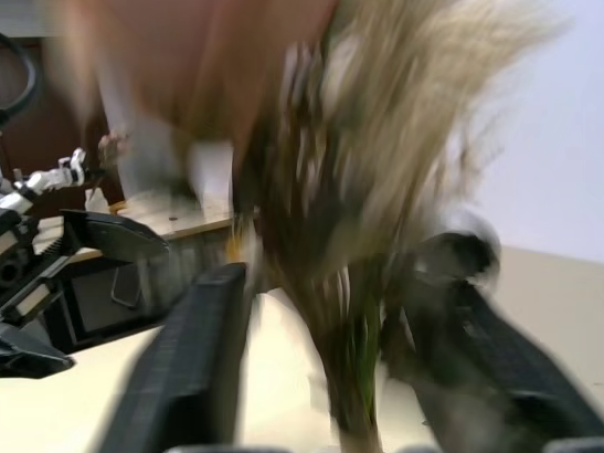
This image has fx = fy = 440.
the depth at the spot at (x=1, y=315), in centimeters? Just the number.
19.0
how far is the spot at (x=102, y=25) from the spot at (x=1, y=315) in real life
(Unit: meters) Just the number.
0.160
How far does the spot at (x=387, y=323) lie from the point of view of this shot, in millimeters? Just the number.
93
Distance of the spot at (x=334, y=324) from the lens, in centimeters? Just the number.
9.7
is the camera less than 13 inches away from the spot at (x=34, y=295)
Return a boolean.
True
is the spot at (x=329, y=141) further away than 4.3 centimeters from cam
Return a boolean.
True
